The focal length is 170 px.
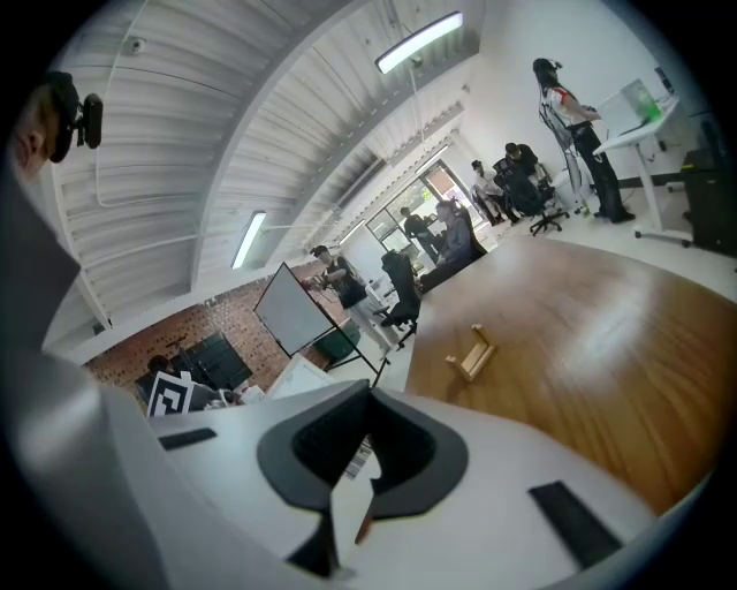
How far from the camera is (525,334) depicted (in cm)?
27.9

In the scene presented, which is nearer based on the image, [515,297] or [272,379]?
[515,297]

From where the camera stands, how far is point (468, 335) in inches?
16.59

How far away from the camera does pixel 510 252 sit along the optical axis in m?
0.604

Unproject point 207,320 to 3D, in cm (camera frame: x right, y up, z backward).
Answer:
(-269.2, -48.5, -231.5)

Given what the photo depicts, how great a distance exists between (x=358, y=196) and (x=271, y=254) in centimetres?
237.4

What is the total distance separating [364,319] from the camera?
2.354 m

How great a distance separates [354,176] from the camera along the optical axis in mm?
3516

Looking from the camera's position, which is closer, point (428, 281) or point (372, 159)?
point (428, 281)

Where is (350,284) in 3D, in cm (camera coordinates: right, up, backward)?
(-21.3, 10.4, -219.6)

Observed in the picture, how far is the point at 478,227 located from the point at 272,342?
589.7cm

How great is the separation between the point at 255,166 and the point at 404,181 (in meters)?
3.851

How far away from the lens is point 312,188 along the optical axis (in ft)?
9.155

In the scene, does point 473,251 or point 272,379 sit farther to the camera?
point 272,379

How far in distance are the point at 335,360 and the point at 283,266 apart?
8.322 feet

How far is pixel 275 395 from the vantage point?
183 mm

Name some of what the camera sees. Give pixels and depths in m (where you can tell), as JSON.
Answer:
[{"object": "holder", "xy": [473, 355], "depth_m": 0.333}, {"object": "bare table", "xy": [622, 345]}]

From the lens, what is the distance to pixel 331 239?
187.14 inches
